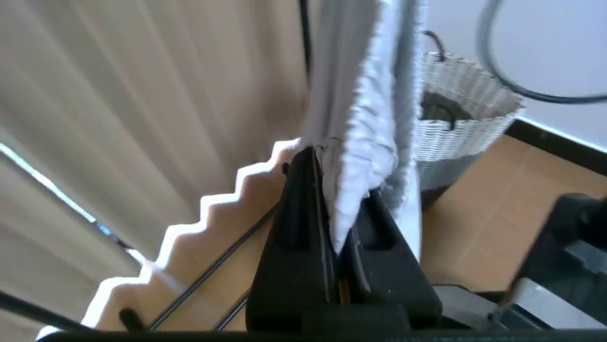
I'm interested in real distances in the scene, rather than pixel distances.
The distance separating the spot at <557, 115> and the spot at <228, 199> is roughly 51 inches.
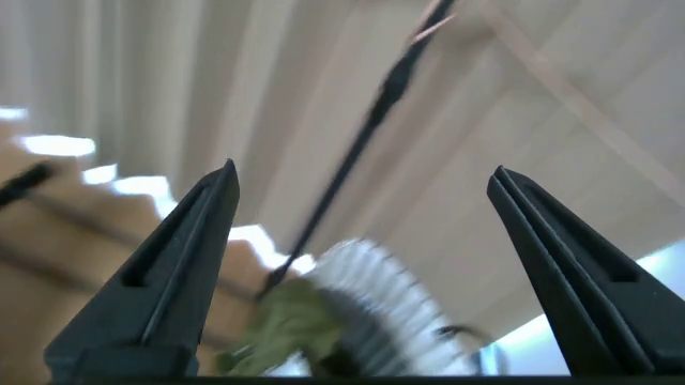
The distance separating the spot at <135, 79> and the spot at <307, 48> is roughly 17 inches.
